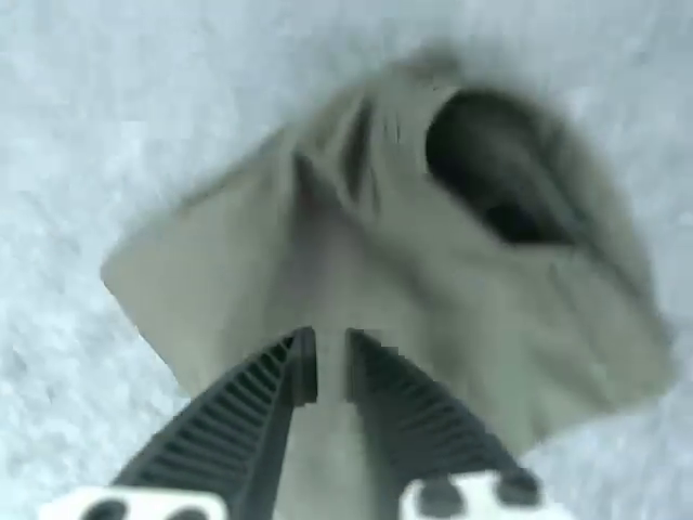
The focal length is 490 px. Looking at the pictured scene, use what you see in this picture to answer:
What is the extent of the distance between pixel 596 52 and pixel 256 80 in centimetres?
13.9

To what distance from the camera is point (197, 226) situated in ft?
0.674

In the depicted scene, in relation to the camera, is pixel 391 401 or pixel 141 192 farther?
pixel 141 192

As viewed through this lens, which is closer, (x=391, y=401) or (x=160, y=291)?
(x=391, y=401)

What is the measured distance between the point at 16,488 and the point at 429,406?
0.724ft

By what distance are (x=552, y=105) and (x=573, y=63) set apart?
0.061 ft

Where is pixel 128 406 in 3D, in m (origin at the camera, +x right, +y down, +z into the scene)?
(-0.095, 0.064, 0.216)

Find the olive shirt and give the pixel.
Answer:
(433,294)

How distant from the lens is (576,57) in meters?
0.198

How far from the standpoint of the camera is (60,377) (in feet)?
0.713

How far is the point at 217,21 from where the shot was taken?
206 mm

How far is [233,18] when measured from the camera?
20.6 centimetres

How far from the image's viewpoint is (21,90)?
0.212m

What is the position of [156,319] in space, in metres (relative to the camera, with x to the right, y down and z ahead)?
(-0.081, 0.025, 0.211)

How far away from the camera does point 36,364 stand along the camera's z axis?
217 mm

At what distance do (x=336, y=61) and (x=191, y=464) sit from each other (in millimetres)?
170

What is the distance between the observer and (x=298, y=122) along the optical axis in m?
0.204
